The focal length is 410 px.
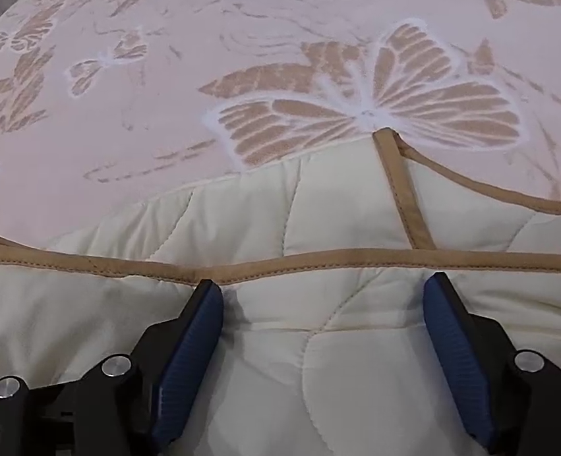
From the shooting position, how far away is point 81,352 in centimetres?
11.1

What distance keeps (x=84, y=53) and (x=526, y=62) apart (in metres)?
0.254

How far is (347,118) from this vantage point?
14.0 centimetres

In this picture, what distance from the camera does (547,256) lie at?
0.099 m

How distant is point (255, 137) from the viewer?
0.145m

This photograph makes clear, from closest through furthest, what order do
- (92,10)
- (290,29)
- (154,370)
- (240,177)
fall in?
(154,370) → (240,177) → (290,29) → (92,10)

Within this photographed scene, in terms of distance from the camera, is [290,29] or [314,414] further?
[290,29]

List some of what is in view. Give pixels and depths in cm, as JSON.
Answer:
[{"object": "cream quilted garment", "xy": [321, 411], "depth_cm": 9.0}]

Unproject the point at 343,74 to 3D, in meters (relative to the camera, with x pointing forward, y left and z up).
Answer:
(0.154, -0.025, 0.062)

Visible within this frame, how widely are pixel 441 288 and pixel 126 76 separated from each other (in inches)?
7.15

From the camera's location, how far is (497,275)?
101 mm

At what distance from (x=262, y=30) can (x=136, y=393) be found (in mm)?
175

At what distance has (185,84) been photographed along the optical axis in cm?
17.4

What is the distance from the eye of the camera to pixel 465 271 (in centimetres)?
10.4

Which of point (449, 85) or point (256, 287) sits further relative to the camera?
point (449, 85)

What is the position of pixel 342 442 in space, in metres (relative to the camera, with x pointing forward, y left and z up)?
(0.084, -0.013, -0.050)

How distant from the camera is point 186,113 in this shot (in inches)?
6.41

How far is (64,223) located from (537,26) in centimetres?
23.2
